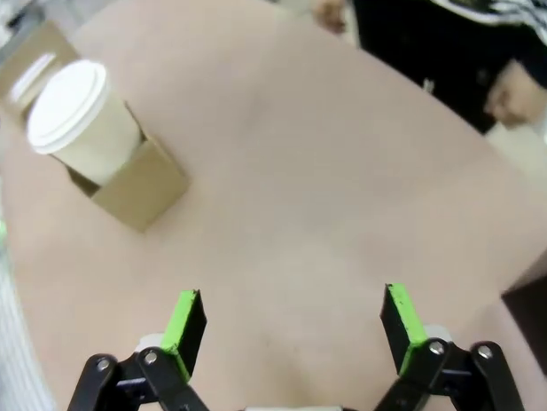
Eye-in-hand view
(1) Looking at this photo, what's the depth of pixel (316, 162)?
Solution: 0.340 metres
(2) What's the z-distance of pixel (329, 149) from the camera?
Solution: 0.344 metres
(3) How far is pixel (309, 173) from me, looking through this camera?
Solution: 0.336 metres
